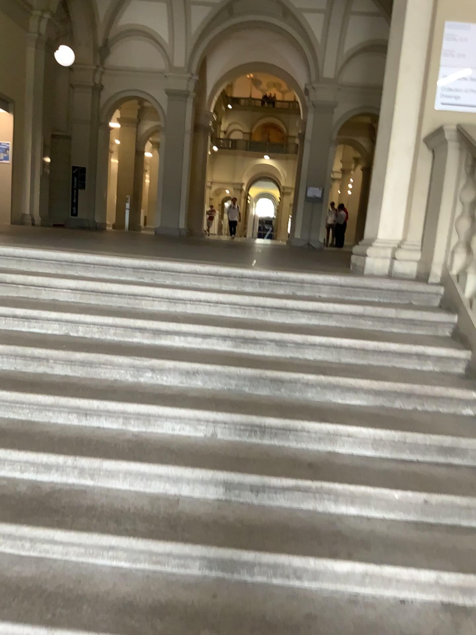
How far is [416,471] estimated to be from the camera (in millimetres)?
2322

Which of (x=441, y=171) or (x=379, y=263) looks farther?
(x=379, y=263)

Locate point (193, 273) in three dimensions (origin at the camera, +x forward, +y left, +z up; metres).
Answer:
(3.48, 0.29, 0.25)

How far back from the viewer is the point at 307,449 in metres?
2.42

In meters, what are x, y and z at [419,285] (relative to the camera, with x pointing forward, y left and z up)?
(3.71, -1.28, 0.18)

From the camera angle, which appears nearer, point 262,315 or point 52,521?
point 52,521

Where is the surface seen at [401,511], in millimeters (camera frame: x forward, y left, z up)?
(2182, -678, -825)

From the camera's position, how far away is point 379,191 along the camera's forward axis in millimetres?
4184

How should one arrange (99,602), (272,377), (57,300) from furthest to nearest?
(57,300), (272,377), (99,602)

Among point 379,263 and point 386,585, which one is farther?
point 379,263

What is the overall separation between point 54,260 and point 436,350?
2.57m

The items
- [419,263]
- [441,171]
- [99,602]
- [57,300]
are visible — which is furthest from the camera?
[419,263]

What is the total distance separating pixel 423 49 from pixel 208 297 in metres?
2.50

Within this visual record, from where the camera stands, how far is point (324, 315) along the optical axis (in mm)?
3266

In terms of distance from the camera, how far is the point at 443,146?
352 cm

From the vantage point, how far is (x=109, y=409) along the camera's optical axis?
2525 mm

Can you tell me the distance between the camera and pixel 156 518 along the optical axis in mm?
2041

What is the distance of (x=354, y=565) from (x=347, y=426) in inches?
31.2

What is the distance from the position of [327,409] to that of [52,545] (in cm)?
139

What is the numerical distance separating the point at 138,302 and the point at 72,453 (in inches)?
47.7

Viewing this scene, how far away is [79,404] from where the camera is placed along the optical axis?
254cm

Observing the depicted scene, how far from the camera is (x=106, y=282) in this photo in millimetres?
3408

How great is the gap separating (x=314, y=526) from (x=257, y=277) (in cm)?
181
